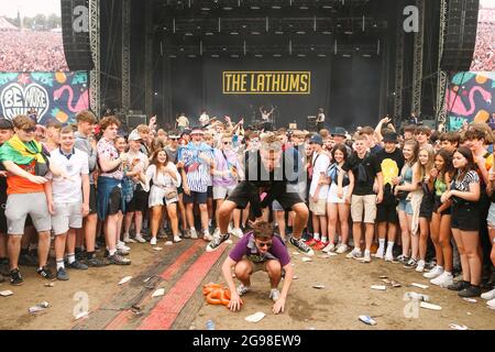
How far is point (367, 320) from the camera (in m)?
4.604
